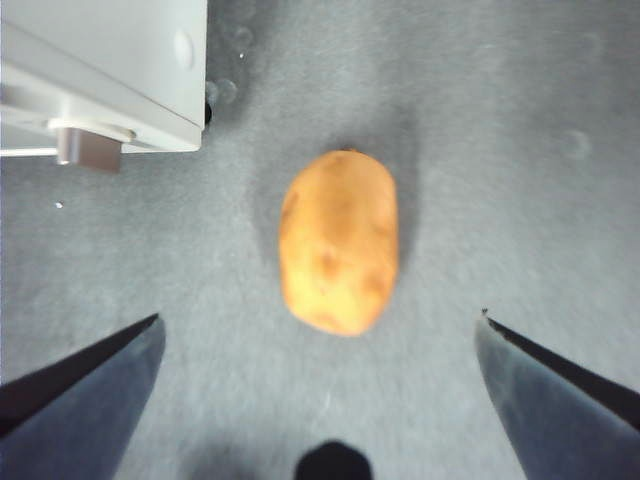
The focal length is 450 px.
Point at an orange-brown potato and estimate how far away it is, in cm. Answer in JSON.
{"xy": [339, 241], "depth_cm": 21.8}
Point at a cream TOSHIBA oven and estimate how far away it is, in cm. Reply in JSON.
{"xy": [101, 70], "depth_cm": 17.1}
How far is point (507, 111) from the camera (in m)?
0.253
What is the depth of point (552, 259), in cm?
24.6
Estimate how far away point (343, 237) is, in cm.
21.8
